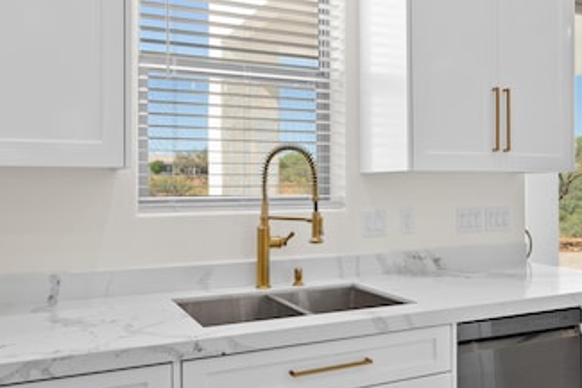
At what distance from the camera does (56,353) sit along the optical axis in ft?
4.57

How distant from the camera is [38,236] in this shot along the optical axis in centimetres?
197

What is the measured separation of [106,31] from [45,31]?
0.17 meters

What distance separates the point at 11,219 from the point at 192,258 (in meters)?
0.63

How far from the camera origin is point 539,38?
2.52 metres

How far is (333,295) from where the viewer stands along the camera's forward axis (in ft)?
7.64

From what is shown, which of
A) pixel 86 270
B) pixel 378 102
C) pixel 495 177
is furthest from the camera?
pixel 495 177

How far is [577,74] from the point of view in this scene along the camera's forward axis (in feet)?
11.4

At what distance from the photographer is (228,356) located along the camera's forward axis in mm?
1569

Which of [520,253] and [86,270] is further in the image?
[520,253]

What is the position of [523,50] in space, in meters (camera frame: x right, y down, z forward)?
(0.95, -0.59, 2.48)

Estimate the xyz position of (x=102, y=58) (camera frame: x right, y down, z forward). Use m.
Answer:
(-0.55, -0.40, 1.73)

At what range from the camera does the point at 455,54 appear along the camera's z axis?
2.35 meters

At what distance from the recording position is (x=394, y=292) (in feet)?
7.03

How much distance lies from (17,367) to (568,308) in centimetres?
178

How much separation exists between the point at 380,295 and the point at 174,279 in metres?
0.74

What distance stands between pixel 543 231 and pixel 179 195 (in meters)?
1.99

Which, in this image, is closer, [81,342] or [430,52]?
[81,342]

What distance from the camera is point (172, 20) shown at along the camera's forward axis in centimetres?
223

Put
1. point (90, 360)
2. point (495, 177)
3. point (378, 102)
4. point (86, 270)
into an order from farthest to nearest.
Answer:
point (495, 177) → point (378, 102) → point (86, 270) → point (90, 360)

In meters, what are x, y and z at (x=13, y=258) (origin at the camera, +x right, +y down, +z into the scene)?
(-0.90, 0.21, 1.93)

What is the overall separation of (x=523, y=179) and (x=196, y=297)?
5.90ft
